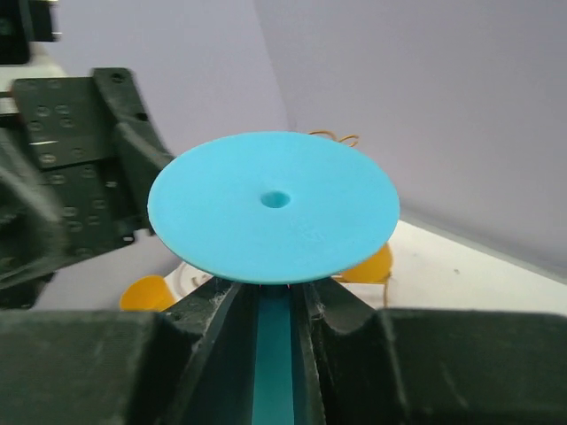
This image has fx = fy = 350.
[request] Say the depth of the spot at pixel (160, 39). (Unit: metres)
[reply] 0.689m
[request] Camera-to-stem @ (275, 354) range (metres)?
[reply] 0.102m
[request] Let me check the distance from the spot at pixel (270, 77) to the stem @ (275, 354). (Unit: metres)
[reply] 0.875m
